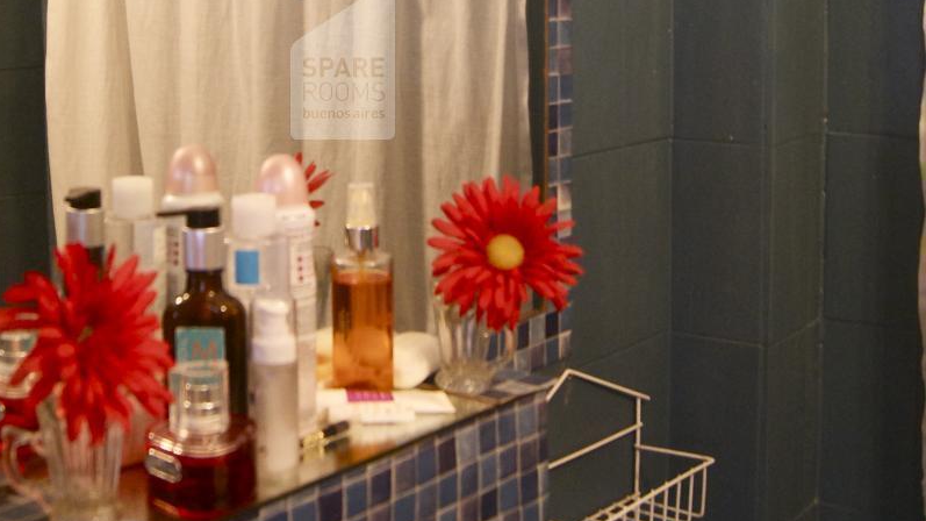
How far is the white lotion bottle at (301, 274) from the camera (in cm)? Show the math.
Edge pixels: (269, 156), (315, 428)
Physical size: about 23.8 cm
Apparent size = sqrt((315 - 269)^2 + (428 - 156)^2) = 276 px
Focal length: about 1470 px
Depth = focal length * physical size / apparent size = 1470 * 23.8 / 276 = 126.8 cm
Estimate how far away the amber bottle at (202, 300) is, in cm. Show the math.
Edge pixels: (191, 208), (246, 419)
Physical size: about 16.8 cm
Apparent size = sqrt((246 - 191)^2 + (419 - 208)^2) = 218 px
Depth = focal length * physical size / apparent size = 1470 * 16.8 / 218 = 113.3 cm
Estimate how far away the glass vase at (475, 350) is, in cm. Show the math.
Edge pixels: (472, 313), (472, 398)
Physical size: about 8.2 cm
Apparent size = 398 - 313 = 85 px
Depth = focal length * physical size / apparent size = 1470 * 8.2 / 85 = 141.8 cm
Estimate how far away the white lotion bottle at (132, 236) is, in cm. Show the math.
Edge pixels: (150, 178), (157, 313)
Physical size: about 10.8 cm
Apparent size = sqrt((157 - 150)^2 + (313 - 178)^2) = 135 px
Depth = focal length * physical size / apparent size = 1470 * 10.8 / 135 = 117.6 cm
